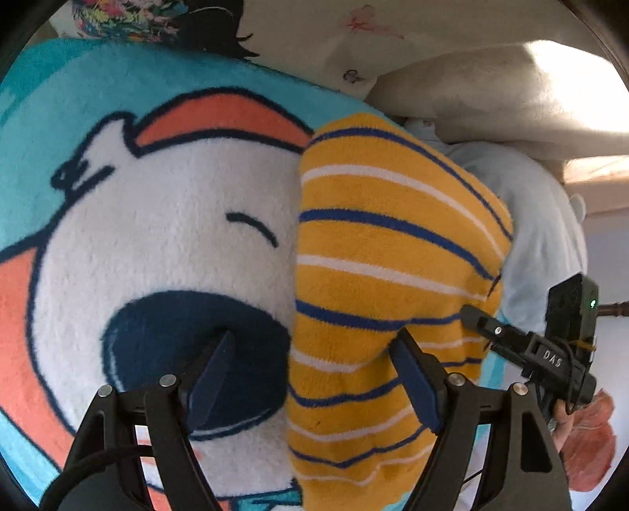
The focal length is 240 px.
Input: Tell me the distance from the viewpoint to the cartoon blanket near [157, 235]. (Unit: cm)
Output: approx. 9.9cm
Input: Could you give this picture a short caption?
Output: Gripper over striped fabric and a cartoon dog blanket
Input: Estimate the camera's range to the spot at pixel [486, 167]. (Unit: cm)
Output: approx. 26.1cm
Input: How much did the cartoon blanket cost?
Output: The photo can't tell its price.
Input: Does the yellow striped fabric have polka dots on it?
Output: No, only stripes.
